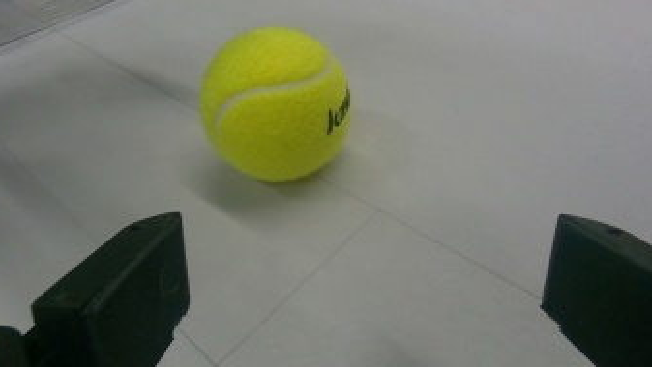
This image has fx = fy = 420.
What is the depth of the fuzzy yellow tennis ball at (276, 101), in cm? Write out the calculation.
Real size: about 6.2 cm
Endpoints: (276, 28), (276, 180)
Size in the image = 180 - 28 = 152 px
Depth = focal length * real size / size in the image = 420 * 6.2 / 152 = 17.1 cm
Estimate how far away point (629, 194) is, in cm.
18.1
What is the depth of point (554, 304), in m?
0.092
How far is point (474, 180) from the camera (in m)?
0.195
